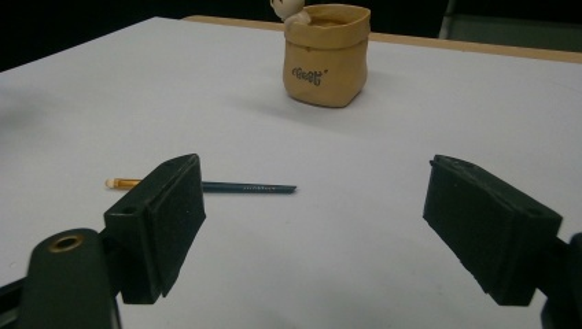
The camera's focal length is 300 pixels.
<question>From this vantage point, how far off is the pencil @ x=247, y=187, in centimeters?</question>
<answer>I'd estimate 21 centimeters.</answer>
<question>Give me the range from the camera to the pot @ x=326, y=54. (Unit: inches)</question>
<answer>Estimated at 10 inches.</answer>
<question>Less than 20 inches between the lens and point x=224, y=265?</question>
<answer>yes</answer>
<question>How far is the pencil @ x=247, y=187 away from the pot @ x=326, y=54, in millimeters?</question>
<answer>Estimated: 133 millimeters.</answer>
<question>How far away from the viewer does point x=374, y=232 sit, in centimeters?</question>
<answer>I'd say 18 centimeters.</answer>
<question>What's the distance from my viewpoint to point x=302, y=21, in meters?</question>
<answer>Close to 0.26 meters.</answer>
